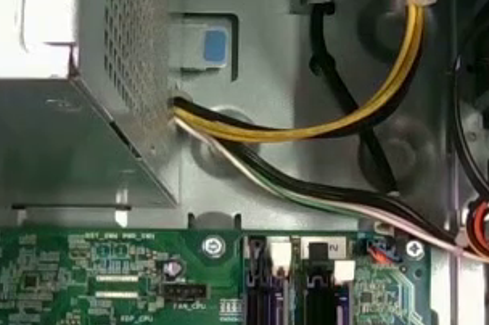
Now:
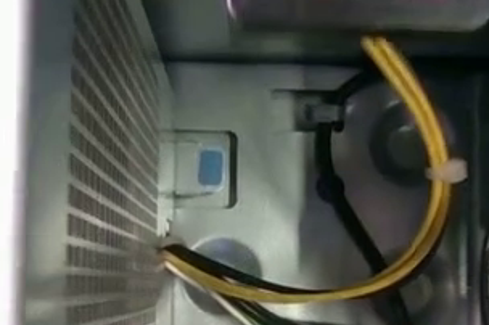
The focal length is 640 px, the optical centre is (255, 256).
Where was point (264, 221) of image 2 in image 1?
[262, 93]
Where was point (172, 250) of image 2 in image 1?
[182, 105]
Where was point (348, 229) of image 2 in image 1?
[339, 101]
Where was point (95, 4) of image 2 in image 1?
out of view
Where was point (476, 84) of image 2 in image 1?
out of view
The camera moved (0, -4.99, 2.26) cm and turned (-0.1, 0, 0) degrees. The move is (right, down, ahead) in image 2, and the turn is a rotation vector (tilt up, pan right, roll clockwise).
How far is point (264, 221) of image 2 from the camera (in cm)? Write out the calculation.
Match in image 1: (262, 93)
Lens distortion: small
With the camera's turn undone = (262, 93) rotated by (0.1, 0, 0) degrees = (262, 92)
Parallax in y = 92 - 221 = -129 px
Pixels from centre = 92 - 256 = -164 px
Depth = (focal length * move down - pixels from centre * move ahead) / parallax = (640 * (-4.99) - (-164) * 2.26) / (-129) = (-3193.6 - (-370.64)) / (-129) = -2822.96 / (-129) = 21.9 cm
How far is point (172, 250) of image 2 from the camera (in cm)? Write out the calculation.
Match in image 1: (182, 105)
Lens distortion: small
With the camera's turn undone = (182, 105) rotated by (0.1, 0, 0) degrees = (182, 104)
Parallax in y = 104 - 250 = -146 px
Pixels from centre = 104 - 256 = -152 px
Depth = (focal length * move down - pixels from centre * move ahead) / parallax = (640 * (-4.99) - (-152) * 2.26) / (-146) = (-3193.6 - (-343.52)) / (-146) = -2850.08 / (-146) = 19.5 cm
